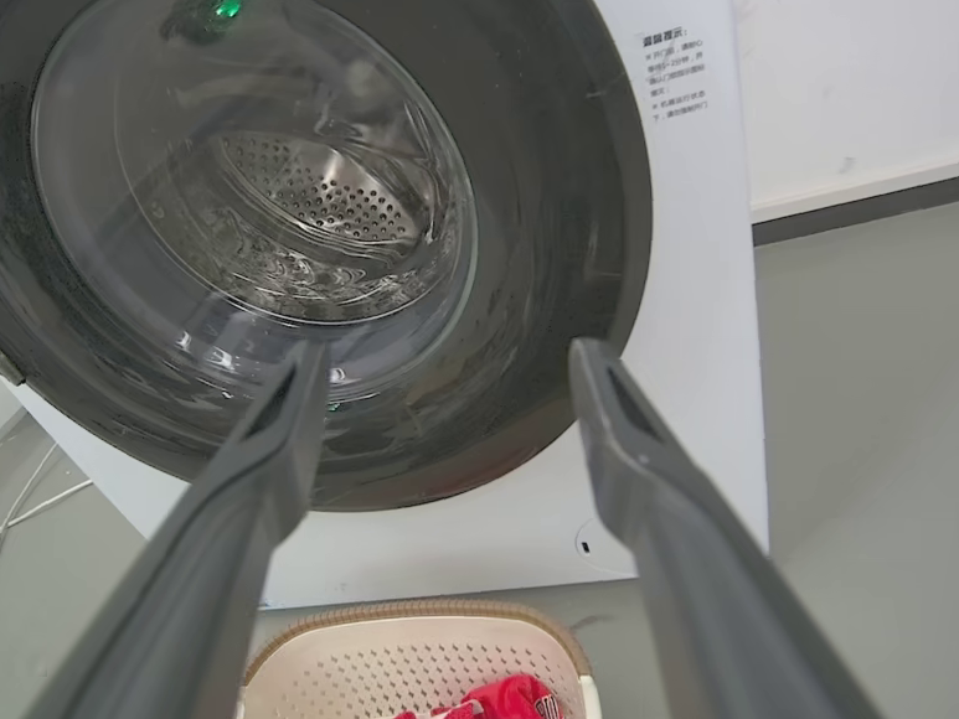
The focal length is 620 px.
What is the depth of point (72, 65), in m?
0.373
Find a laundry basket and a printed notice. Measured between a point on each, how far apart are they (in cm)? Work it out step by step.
Laundry basket: pixel (370, 662), depth ≈ 55.9 cm
Printed notice: pixel (673, 52), depth ≈ 32.4 cm
Offset in the image plane ≈ 49.4 cm
Depth offset = 55.9 − 32.4 = 23.5 cm
Distance = √(offset in the image plane² + depth offset²) = √(49.4² + 23.5²) = 54.7 cm
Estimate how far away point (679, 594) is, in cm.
7.4
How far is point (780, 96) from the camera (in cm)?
87.9
